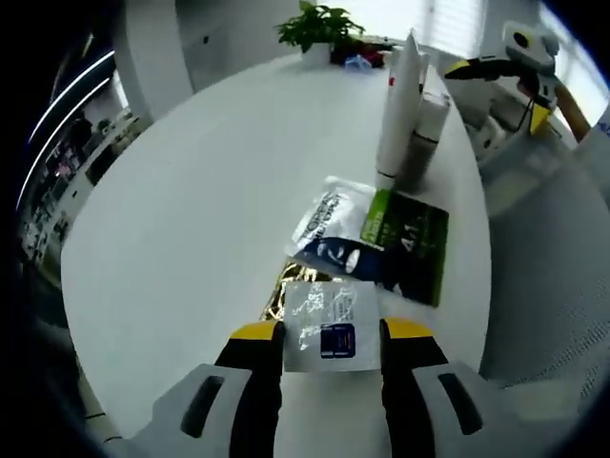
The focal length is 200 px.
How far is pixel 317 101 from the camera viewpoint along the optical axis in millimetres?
404

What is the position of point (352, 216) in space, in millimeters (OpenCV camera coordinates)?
(30, -20, 214)

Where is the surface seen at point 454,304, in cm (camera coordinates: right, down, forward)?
(12.6, 6.7, 15.8)

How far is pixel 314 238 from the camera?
0.202 m

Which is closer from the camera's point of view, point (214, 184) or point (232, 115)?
point (214, 184)

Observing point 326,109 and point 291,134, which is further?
point 326,109

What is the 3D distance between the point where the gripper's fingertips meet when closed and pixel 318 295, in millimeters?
14

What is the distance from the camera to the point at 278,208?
22.7cm

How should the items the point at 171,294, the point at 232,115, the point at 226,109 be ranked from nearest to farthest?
the point at 171,294 → the point at 232,115 → the point at 226,109

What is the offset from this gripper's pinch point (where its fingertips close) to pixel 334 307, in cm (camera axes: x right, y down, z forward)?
(0.9, -0.3, 0.4)

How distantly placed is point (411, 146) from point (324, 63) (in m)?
0.946

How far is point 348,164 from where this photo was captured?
0.264 metres

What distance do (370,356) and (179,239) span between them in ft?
0.816

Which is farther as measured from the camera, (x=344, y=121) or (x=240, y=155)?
(x=344, y=121)

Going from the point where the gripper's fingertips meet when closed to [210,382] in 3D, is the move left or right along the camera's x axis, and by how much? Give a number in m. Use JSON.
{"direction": "left", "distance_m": 0.038}

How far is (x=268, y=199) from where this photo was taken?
235mm

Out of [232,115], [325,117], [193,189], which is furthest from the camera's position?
[232,115]

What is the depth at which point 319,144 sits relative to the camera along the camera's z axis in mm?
294

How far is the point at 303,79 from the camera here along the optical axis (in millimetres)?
548

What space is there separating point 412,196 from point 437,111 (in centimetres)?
11.3

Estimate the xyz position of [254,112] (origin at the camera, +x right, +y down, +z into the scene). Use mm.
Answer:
(-165, -291, 394)

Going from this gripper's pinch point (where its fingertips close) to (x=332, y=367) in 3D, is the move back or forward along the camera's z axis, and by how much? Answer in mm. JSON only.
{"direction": "back", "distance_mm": 19}

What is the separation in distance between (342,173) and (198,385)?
0.257m

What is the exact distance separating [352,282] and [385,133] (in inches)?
5.43

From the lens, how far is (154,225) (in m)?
0.227

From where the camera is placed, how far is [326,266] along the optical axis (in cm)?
18.6

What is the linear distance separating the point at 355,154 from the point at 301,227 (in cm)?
14.5
